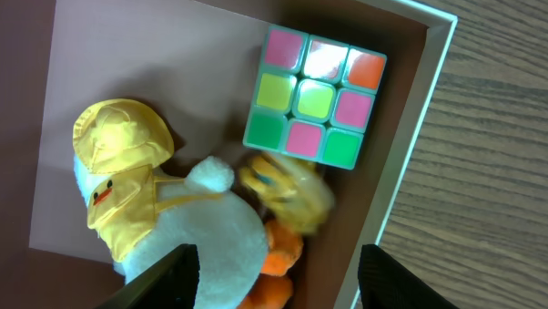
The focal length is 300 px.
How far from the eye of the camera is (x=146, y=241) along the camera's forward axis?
0.139m

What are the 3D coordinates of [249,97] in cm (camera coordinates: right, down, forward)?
(-1.6, -3.7, 19.1)

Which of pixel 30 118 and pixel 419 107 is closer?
pixel 419 107

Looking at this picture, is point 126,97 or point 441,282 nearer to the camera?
point 126,97

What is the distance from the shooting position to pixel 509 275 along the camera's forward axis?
0.231 m

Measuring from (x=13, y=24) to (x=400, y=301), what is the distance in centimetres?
20.7

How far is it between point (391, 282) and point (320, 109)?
0.087 metres

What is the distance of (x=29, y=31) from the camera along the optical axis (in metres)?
0.161

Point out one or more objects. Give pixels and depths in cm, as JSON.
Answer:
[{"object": "yellow hood", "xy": [123, 136], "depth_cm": 15.5}, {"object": "small blurred yellow toy", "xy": [285, 187], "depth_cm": 15.8}, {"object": "colour cube", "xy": [314, 98], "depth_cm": 13.8}, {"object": "orange toy", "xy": [280, 262], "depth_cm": 17.2}]

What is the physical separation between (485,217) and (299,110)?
180 millimetres

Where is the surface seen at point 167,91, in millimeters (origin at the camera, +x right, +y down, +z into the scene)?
(-68, -40, 187)

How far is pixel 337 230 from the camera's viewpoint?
15.5 centimetres

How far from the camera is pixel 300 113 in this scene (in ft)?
0.456

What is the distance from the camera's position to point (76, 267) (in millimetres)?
206

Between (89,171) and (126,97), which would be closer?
(89,171)

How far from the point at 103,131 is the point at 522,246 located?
30.1 centimetres

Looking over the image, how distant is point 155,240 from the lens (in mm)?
138

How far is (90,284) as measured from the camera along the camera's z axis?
201 millimetres
